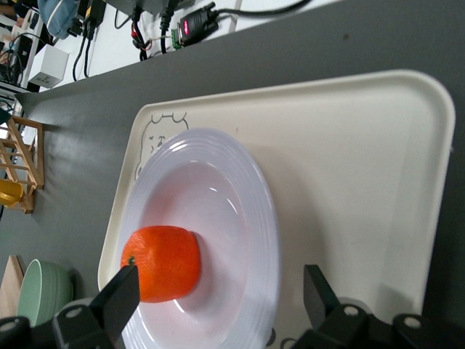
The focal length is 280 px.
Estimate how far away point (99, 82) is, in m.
0.607
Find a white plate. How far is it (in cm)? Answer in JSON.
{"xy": [200, 185], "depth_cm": 27.7}
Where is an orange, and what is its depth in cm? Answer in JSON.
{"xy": [163, 251], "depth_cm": 23.7}
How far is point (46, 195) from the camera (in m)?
0.739
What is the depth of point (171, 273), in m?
0.235
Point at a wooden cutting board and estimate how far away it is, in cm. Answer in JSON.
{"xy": [10, 289], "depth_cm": 73.8}
